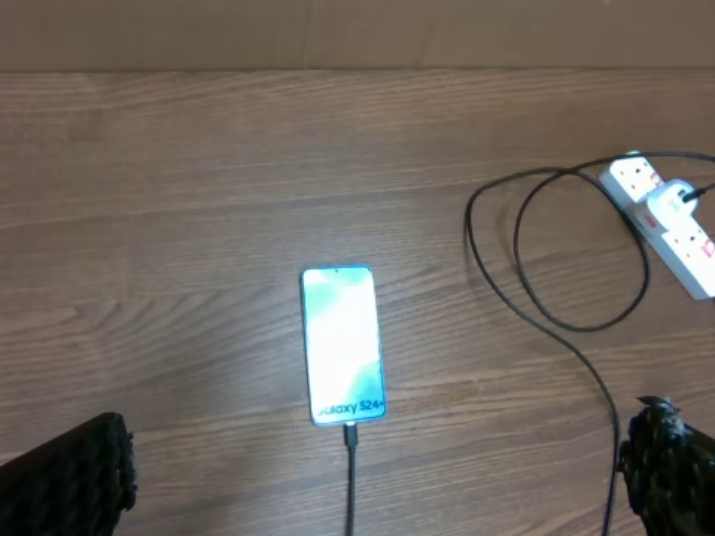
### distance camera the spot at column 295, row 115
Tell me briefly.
Depth: 56cm.

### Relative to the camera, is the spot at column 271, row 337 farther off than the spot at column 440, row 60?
No.

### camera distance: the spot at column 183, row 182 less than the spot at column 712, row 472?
No.

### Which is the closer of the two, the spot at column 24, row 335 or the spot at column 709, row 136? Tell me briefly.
The spot at column 24, row 335 is in front.

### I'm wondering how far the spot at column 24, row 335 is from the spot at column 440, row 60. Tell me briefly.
Around 54cm, point to point.

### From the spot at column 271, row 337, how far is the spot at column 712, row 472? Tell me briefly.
Approximately 44cm.

